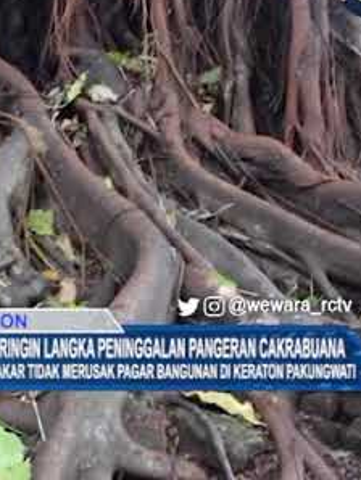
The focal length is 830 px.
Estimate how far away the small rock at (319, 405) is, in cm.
184.5
